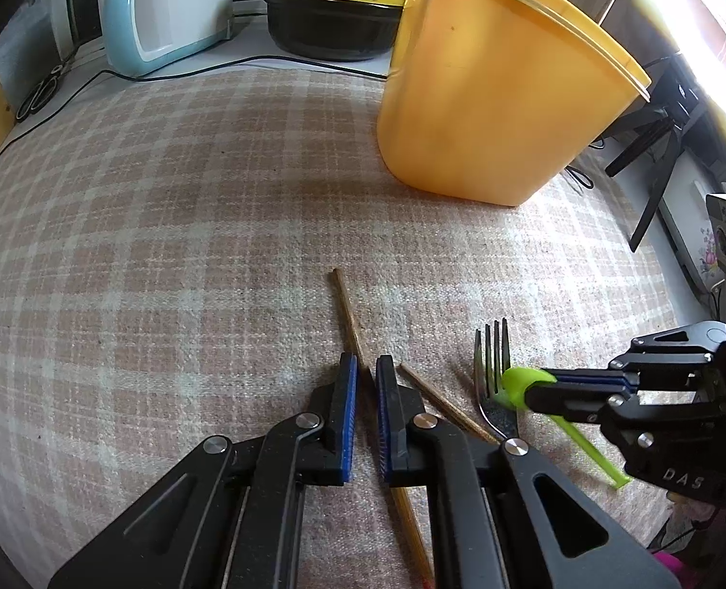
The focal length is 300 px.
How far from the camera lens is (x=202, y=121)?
0.17 metres

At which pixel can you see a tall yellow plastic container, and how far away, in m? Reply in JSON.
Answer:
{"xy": [487, 95], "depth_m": 0.104}

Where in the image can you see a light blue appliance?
(160, 27)

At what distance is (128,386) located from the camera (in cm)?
10.4

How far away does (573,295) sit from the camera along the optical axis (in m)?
0.19

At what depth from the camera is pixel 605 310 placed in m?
0.19

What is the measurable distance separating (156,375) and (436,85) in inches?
7.36

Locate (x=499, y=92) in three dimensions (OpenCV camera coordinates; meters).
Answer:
(0.061, -0.091, 0.100)

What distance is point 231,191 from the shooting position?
0.505 feet

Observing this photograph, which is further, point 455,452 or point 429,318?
point 429,318

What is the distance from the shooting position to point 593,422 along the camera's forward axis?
9.4 centimetres

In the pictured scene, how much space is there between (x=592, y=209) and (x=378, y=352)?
0.29 meters

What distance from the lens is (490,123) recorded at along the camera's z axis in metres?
0.12

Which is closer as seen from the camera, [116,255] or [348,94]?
[116,255]

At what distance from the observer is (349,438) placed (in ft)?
0.25

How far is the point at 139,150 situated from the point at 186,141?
0.04m

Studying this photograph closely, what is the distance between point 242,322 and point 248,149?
0.12m

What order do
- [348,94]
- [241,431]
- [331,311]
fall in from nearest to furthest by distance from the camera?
[241,431]
[331,311]
[348,94]

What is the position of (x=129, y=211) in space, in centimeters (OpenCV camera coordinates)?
(-14.3, -5.0, 13.4)

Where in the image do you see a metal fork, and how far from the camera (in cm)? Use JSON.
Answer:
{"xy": [493, 364], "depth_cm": 14.8}

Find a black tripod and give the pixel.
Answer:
(665,170)
